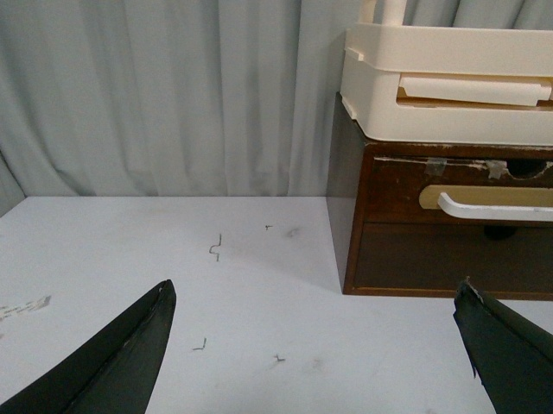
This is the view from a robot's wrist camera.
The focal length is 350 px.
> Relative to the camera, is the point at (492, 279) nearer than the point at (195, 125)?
Yes
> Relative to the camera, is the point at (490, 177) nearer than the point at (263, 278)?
Yes
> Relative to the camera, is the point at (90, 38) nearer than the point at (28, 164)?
Yes
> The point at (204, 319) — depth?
Roughly 17.2 inches
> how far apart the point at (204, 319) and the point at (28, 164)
Roughly 19.1 inches
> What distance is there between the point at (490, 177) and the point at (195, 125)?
Roughly 18.0 inches
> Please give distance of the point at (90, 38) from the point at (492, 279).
Roughly 26.4 inches
